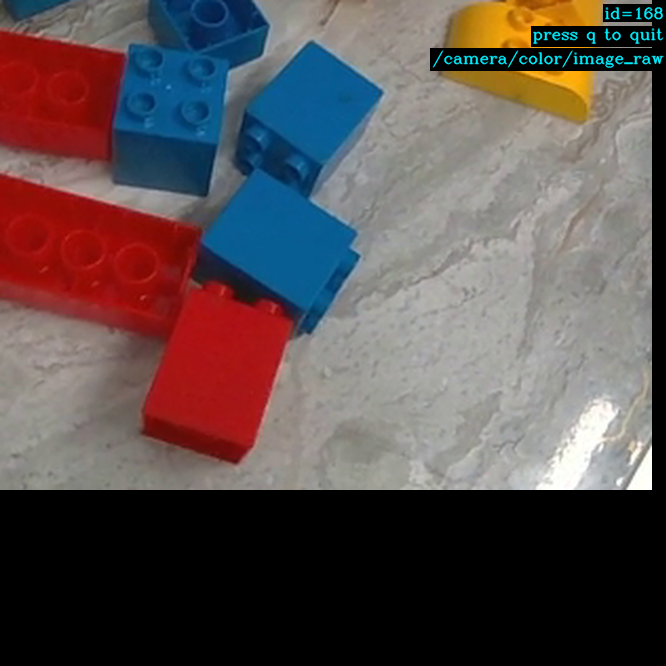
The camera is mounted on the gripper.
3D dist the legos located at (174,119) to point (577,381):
16.5 cm
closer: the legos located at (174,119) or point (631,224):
The legos located at (174,119)
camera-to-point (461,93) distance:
32.8 cm
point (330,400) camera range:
27.1 cm
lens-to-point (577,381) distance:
29.1 cm
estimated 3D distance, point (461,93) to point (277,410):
14.6 cm
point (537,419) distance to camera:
28.3 cm
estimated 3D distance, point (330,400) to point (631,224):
14.3 cm
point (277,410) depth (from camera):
26.6 cm
